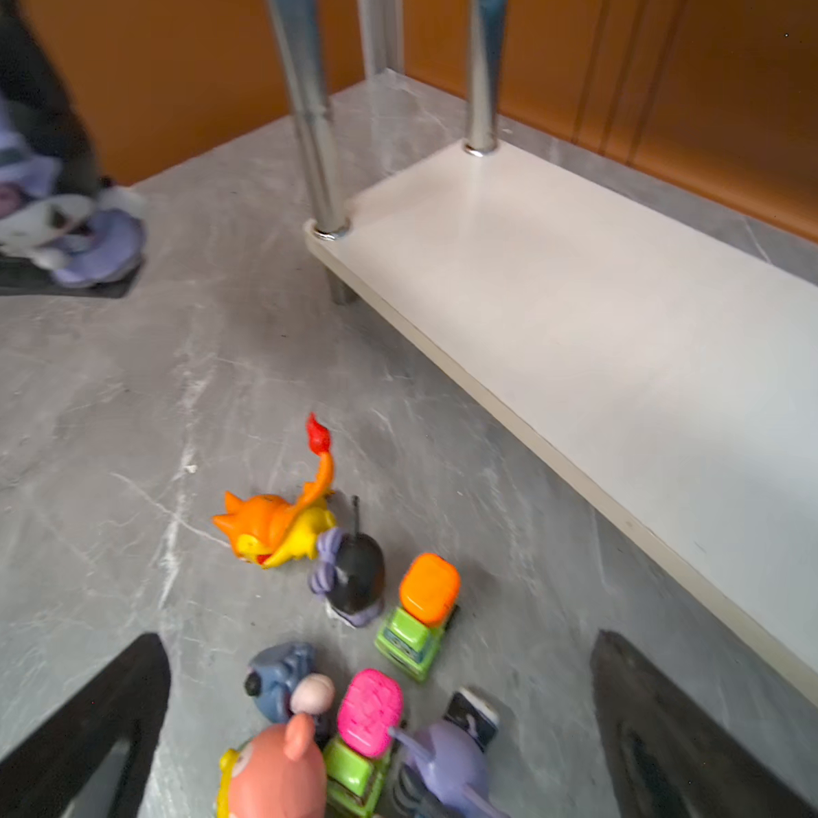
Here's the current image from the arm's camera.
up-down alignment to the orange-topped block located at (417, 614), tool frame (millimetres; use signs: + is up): -102
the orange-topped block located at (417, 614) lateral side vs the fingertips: right
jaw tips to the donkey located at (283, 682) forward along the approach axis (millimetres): 72
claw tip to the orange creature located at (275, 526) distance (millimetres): 164
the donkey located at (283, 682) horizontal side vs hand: left
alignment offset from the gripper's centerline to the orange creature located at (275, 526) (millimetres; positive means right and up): (-52, -84)
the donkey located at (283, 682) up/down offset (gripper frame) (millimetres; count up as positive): -119
